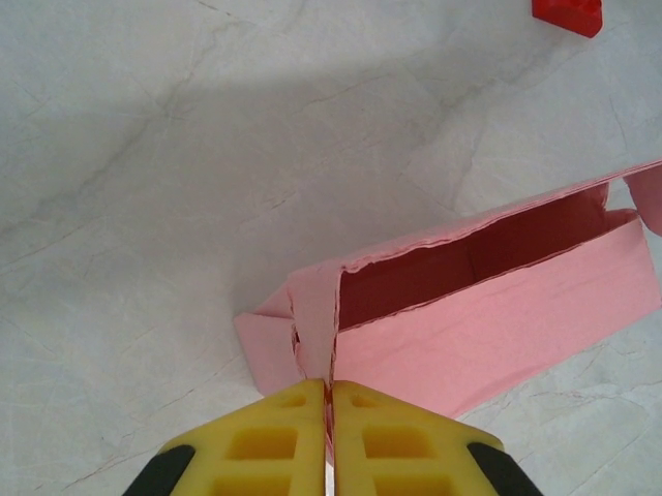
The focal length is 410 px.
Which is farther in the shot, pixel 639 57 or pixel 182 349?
pixel 639 57

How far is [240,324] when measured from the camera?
193mm

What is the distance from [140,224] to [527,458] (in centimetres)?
26.6

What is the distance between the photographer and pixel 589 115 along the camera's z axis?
319 mm

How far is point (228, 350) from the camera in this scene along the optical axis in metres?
0.20

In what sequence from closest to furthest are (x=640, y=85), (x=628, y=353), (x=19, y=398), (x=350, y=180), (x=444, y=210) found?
(x=19, y=398) < (x=350, y=180) < (x=444, y=210) < (x=628, y=353) < (x=640, y=85)

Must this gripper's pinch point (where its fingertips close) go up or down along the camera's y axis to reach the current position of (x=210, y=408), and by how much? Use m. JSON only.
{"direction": "down", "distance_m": 0.041}

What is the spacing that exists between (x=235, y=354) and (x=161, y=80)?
0.14m

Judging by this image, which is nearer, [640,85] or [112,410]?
[112,410]

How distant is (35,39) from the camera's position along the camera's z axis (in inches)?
7.37

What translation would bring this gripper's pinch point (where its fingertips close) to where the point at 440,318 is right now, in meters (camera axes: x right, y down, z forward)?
(0.034, -0.014, 0.029)

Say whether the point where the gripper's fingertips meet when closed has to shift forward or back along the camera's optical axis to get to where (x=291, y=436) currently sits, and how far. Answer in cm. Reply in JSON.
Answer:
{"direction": "back", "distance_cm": 2.4}

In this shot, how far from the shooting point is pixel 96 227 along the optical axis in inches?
7.31

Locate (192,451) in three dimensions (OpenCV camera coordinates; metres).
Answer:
(-0.020, 0.031, 0.062)

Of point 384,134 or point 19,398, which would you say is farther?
point 384,134

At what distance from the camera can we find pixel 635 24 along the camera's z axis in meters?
0.36

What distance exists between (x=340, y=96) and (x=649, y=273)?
176 millimetres

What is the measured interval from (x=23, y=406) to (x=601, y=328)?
23.2cm

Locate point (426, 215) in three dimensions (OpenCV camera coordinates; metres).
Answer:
(0.063, -0.021, 0.251)

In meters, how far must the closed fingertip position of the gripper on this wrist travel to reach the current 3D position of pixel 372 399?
0.02

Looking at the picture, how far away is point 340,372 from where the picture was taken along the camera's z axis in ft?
0.36

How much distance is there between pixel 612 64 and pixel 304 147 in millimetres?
294

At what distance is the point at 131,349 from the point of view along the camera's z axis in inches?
7.25

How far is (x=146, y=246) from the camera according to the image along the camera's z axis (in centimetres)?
19.2

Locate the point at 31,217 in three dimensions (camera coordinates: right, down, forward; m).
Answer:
(-0.129, -0.014, 0.177)

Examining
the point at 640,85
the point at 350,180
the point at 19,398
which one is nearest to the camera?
the point at 19,398

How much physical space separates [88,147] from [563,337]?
0.709ft
